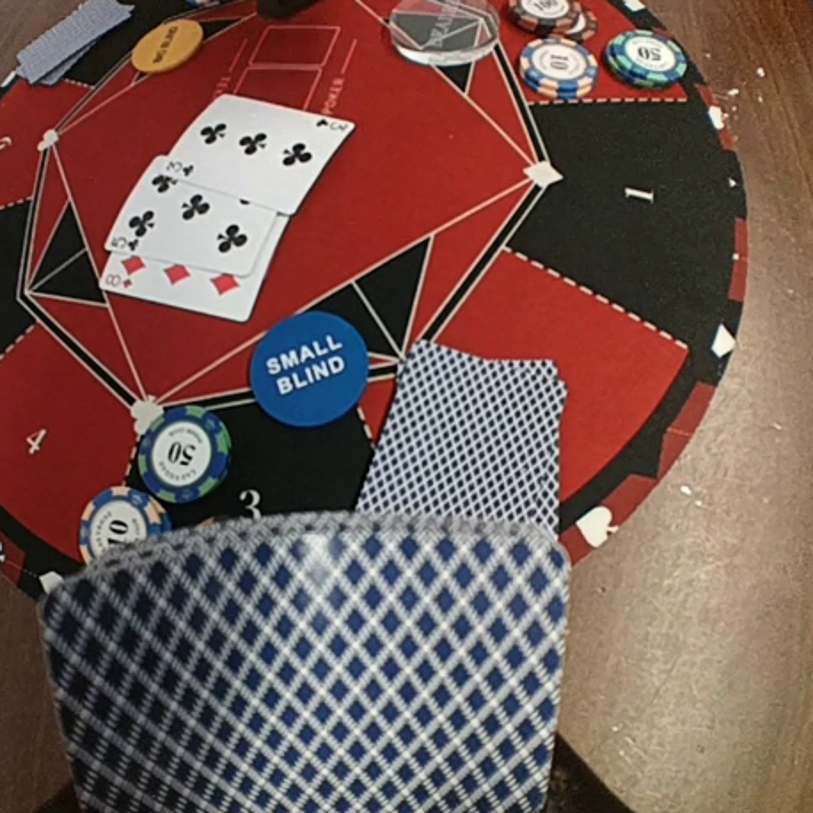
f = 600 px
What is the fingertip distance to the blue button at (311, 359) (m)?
0.162 meters

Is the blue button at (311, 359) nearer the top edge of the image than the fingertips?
yes

